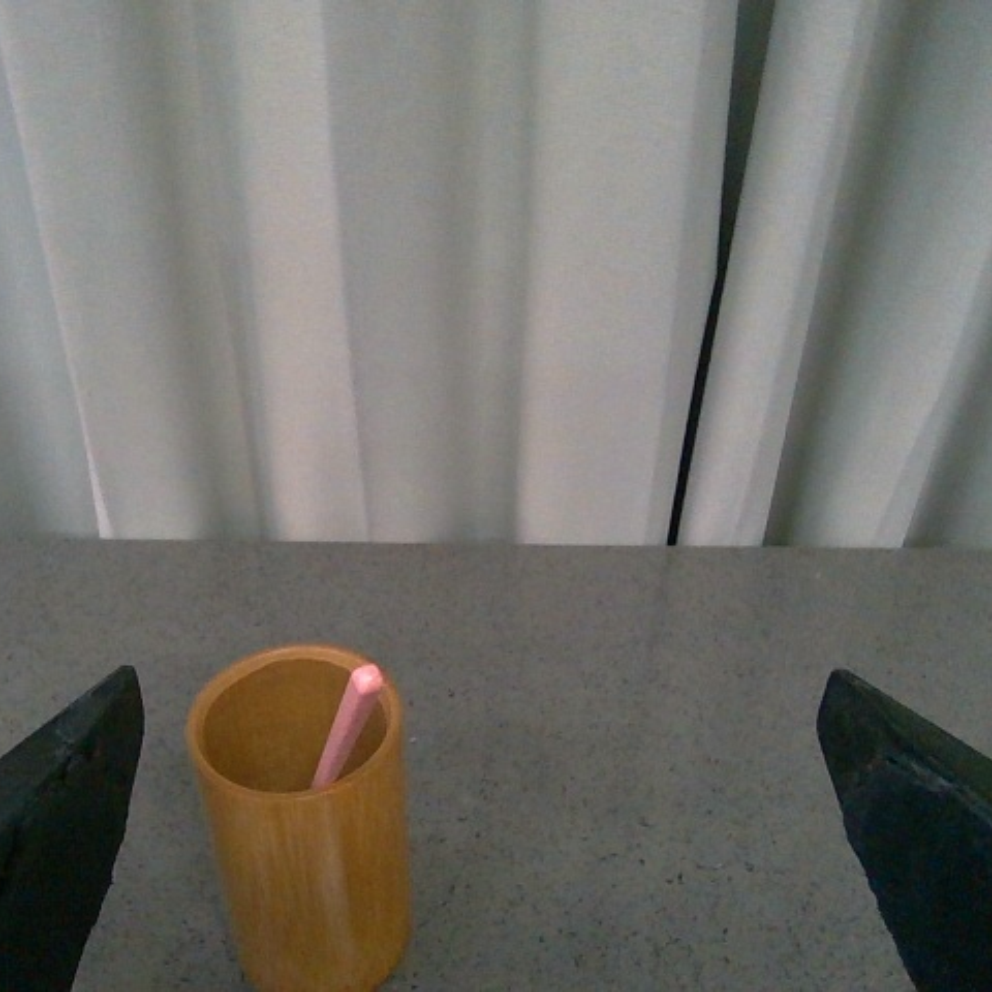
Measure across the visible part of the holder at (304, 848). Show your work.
Actual span ~ 7.1 cm
Opposite edges: (208, 823), (405, 815)
Span in the image = sqrt((405 - 208)**2 + (823 - 815)**2) = 197 px
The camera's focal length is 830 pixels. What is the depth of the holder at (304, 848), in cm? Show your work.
Depth = focal length * actual span / span in the image = 830 * 7.1 / 197 = 29.9 cm
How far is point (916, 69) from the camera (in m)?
0.49
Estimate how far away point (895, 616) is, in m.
0.55
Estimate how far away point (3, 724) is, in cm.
48.0
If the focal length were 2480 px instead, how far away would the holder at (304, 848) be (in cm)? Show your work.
Depth = focal length * actual span / span in the image = 2480 * 7.1 / 197 = 89.4 cm
